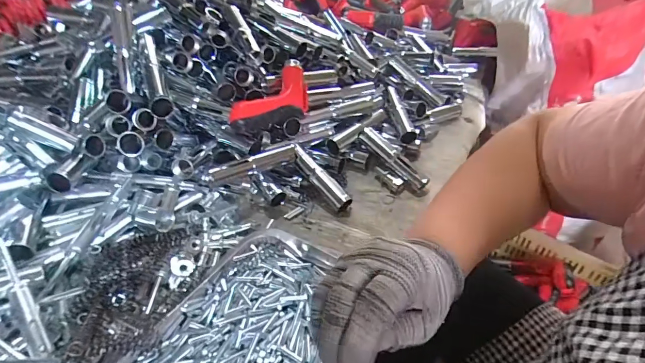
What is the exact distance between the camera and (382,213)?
1.664 feet

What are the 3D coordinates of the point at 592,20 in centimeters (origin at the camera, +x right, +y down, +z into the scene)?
(45.2, -26.9, 60.9)

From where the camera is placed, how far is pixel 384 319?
20.8 centimetres

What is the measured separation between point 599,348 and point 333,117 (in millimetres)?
448

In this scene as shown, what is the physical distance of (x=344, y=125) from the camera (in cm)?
59.3

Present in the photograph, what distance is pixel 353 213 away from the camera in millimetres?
508

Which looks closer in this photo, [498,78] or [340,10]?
[498,78]

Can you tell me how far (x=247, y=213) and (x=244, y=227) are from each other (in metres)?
0.042

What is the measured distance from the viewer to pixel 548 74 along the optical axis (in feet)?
2.251

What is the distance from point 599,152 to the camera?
27.4cm

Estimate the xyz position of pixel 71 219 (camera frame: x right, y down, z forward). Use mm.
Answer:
(-292, 44, 424)

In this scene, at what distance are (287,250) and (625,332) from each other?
305mm

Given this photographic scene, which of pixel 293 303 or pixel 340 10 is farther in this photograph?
pixel 340 10

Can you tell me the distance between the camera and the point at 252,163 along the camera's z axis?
0.490 m

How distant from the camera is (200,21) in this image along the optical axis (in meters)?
0.581

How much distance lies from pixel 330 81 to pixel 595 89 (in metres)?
0.496

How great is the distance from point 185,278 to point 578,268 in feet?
2.973

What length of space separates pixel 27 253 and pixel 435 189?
509 millimetres

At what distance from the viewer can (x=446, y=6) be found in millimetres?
1061

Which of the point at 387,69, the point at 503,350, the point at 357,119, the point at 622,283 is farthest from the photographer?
the point at 387,69

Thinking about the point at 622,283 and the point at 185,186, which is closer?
the point at 622,283

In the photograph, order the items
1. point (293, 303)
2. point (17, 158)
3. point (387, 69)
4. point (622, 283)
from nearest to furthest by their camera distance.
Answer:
point (622, 283)
point (293, 303)
point (17, 158)
point (387, 69)

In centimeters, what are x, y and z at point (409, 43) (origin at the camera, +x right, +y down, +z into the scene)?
(19.4, -30.7, 81.3)
